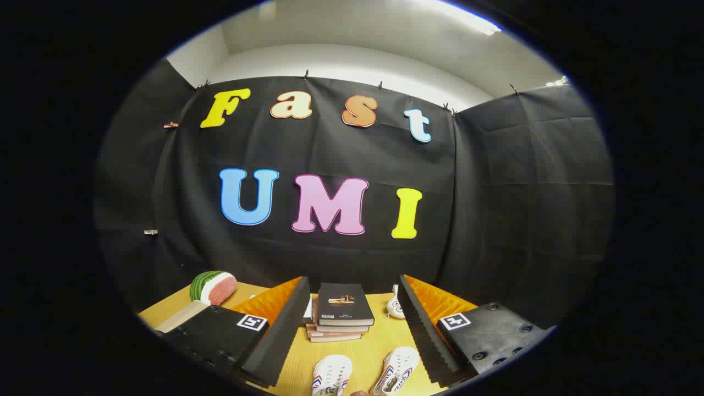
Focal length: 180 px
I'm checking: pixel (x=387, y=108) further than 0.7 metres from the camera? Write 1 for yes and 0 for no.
1
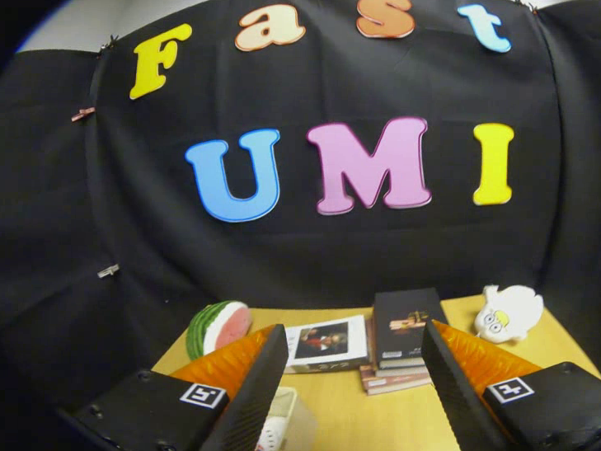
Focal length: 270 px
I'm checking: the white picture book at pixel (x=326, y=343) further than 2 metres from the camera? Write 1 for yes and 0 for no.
0
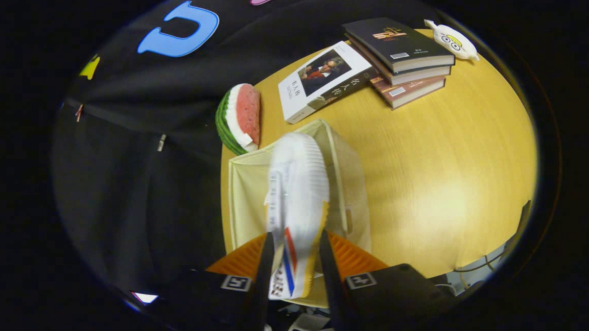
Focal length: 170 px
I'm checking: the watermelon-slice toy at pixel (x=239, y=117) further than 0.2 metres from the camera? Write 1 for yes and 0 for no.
1
